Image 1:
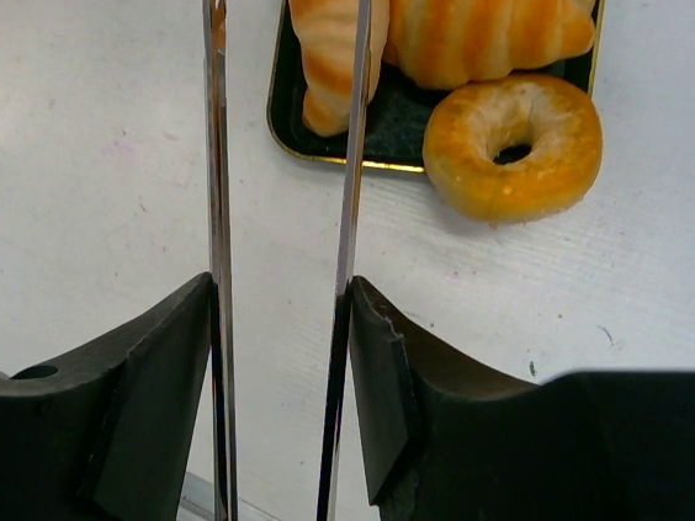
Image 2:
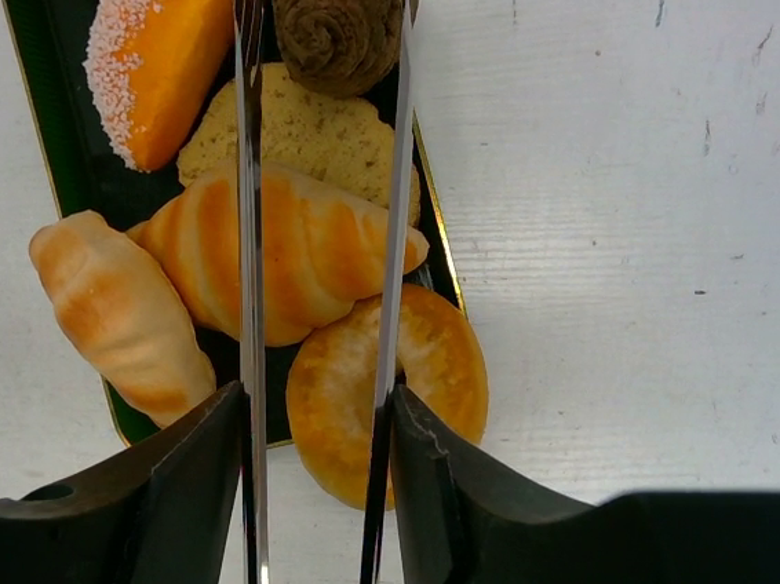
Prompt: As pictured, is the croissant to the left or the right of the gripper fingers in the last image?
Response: left

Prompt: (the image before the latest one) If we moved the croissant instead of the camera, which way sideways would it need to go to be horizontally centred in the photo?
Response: left

